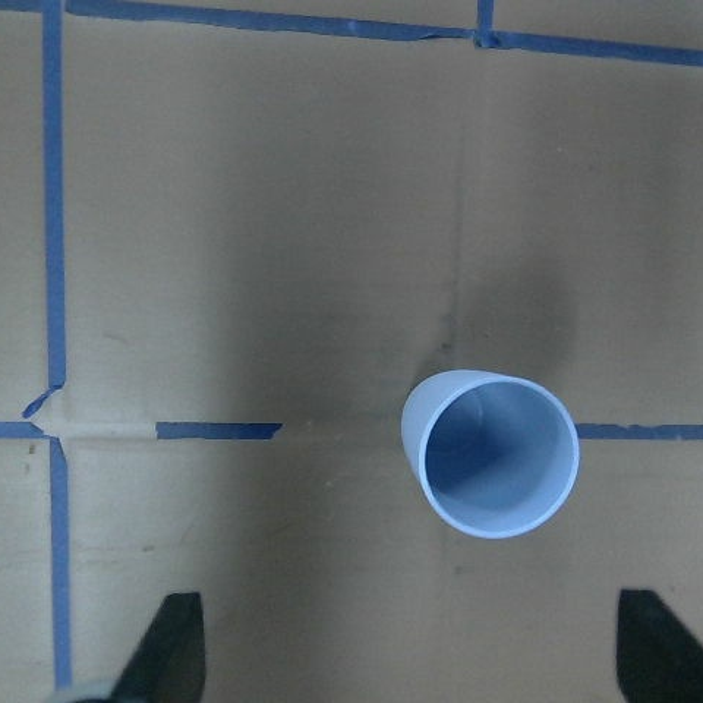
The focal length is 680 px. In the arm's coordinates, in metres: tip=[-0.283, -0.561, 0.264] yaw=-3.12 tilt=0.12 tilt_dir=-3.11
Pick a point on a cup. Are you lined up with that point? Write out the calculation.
Cup: pixel (489, 438)
Going straight down, the gripper lands at: (331, 404)
Offset right in the image ≈ 0.097 m
Offset up in the image ≈ -0.022 m
Image right, in the arm's axes = (cos(yaw), sin(yaw)) = (cos(-3.12), sin(-3.12)) = (-1.000, -0.022)
Image up, in the arm's axes = (-sin(yaw), cos(yaw)) = (0.022, -1.000)
Move = offset right × image right + offset up × image up = 0.097 × (-1.000, -0.022) + (-0.022) × (0.022, -1.000) = (-0.097, 0.020) m
Goal = tip + move = (-0.283, -0.561) + (-0.097, 0.020) = (-0.380, -0.541) m
Distance to move = √((-0.097)² + 0.020²) = 0.099 m
Lined up (within 0.02 m)? 0.099 ≥ 0.02, so no
